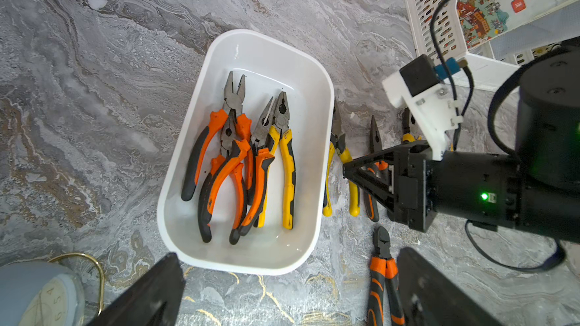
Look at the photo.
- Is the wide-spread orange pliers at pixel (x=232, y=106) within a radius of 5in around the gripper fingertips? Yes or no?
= No.
